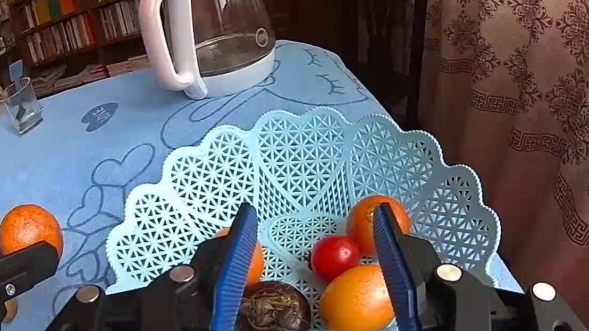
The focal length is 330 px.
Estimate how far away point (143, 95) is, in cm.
43.9
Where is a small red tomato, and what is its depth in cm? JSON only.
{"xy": [335, 255], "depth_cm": 17.3}
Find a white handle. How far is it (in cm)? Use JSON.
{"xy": [187, 79], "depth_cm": 37.2}
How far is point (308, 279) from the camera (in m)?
0.186
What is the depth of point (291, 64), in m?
0.468
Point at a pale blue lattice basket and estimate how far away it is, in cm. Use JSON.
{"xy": [302, 168], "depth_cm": 25.0}
